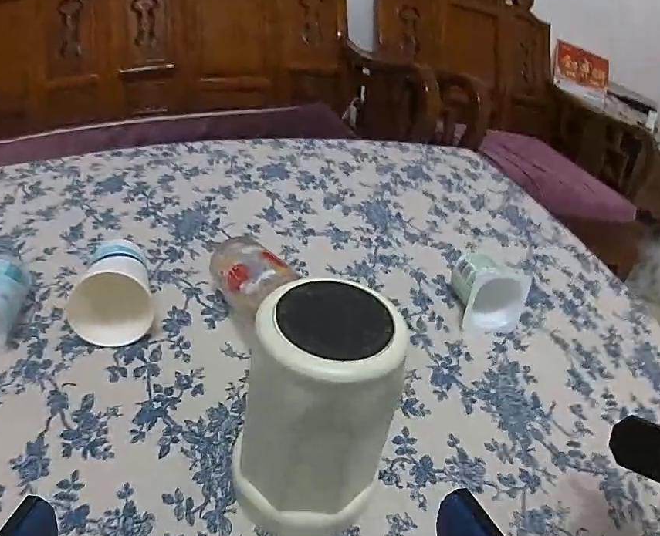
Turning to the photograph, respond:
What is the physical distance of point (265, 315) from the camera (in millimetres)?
204

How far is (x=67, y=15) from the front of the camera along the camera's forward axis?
1.106m

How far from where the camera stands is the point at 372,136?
1.201m

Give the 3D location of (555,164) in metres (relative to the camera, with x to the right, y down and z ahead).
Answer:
(0.686, -0.337, 1.309)

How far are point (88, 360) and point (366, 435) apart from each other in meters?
0.245

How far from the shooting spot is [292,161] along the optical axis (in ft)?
2.387

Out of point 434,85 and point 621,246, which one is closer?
point 434,85

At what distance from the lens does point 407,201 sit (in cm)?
65.8

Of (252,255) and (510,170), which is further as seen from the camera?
(510,170)

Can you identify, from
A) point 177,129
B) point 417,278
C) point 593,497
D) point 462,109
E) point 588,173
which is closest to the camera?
point 593,497

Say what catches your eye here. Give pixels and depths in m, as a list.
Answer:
- green-and-white cup [489,295]: 0.429 m
- white paper cup [111,303]: 0.344 m
- pale cream cup [319,411]: 0.192 m
- blue-flowered tablecloth [111,442]: 0.279 m

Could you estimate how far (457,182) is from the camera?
76.0 cm

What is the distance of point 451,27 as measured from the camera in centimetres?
145.1

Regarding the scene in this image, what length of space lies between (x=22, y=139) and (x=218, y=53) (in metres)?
0.618

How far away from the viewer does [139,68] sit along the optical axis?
4.049 ft

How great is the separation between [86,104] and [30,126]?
0.604 ft

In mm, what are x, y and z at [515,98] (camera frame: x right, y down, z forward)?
(695, -648, 1595)

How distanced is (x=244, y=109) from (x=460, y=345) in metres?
1.154
